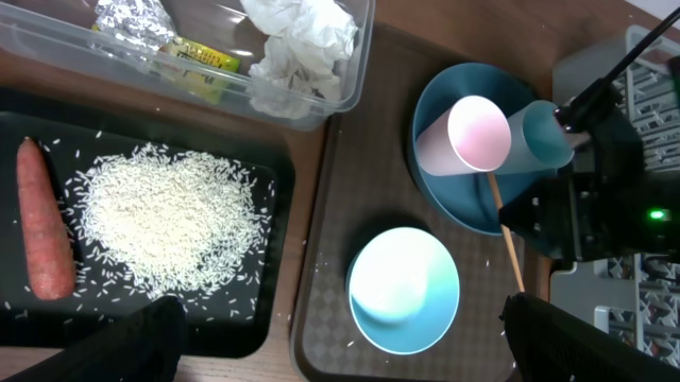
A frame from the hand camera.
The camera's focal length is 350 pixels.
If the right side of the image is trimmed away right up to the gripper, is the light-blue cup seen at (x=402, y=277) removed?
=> yes
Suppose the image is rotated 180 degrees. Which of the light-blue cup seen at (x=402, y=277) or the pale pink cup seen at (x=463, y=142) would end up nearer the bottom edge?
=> the pale pink cup
